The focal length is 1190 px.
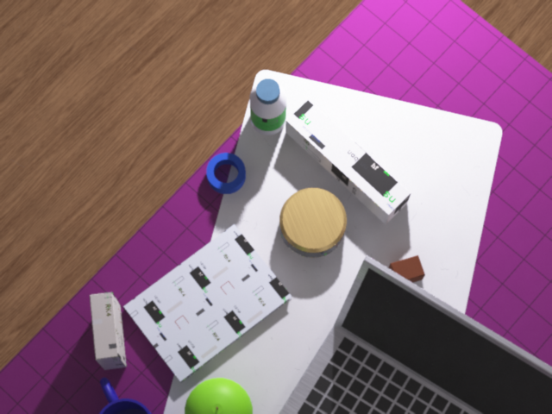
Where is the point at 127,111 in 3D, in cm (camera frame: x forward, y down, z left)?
(250.7, -20.1, 31.3)

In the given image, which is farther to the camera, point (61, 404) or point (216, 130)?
point (216, 130)

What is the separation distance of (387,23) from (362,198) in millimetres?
257

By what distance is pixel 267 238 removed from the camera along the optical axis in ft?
5.00

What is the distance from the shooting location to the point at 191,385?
1472 mm

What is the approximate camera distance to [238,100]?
2515 mm

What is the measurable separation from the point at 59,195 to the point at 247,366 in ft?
3.55

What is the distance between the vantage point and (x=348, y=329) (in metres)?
1.47

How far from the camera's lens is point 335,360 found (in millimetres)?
1468

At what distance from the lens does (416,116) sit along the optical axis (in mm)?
1574

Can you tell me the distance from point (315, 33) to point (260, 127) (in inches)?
41.63

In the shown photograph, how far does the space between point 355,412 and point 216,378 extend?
0.17 m

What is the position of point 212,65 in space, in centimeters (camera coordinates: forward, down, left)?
(253.7, -30.1, 13.5)

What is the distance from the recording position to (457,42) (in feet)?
5.26

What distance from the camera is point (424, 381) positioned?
57.56 inches

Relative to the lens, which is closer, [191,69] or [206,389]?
[206,389]

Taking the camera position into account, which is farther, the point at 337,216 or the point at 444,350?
the point at 337,216
